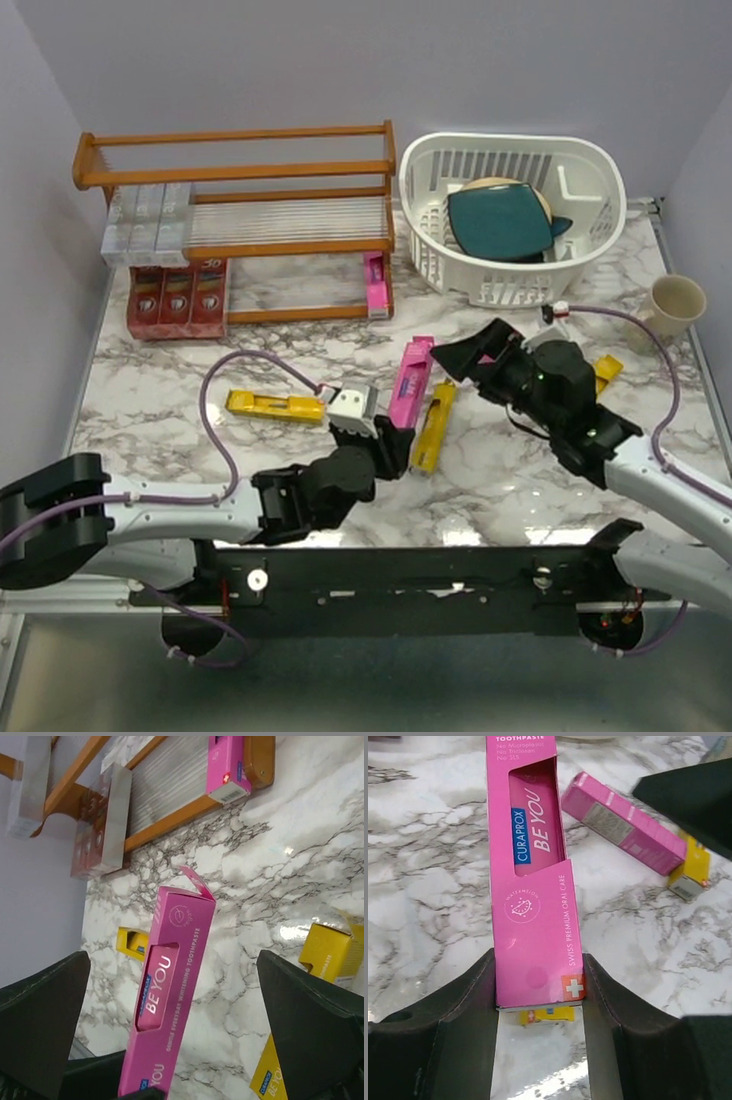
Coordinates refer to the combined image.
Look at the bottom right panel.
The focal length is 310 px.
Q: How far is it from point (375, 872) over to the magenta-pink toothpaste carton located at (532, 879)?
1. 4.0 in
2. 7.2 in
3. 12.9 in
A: 2.
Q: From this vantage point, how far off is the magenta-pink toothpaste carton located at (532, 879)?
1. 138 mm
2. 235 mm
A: 1.
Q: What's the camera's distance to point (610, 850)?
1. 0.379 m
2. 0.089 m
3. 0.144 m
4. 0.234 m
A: 1.
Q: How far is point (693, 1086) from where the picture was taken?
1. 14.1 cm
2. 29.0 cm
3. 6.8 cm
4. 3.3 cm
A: 4.
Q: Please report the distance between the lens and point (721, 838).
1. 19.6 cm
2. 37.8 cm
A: 1.
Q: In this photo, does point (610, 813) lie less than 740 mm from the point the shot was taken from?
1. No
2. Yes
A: 2.
